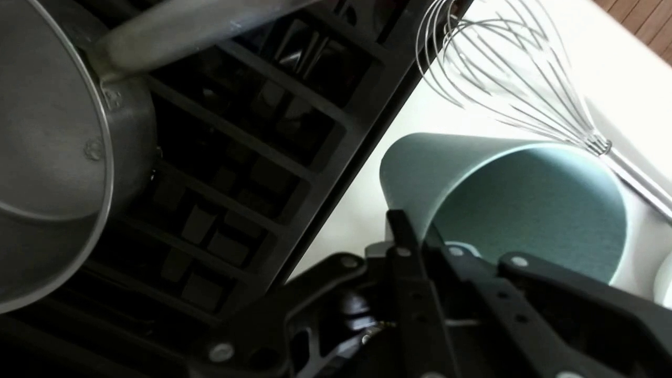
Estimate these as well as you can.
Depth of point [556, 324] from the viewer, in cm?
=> Looks like 10.7 cm.
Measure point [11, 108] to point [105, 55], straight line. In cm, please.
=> I'd say 14.0 cm.
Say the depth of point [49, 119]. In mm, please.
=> Depth: 267 mm.
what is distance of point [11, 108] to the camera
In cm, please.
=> The depth is 26.3 cm.
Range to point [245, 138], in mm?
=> 280 mm from the camera.
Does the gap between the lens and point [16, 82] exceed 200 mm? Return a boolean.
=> True
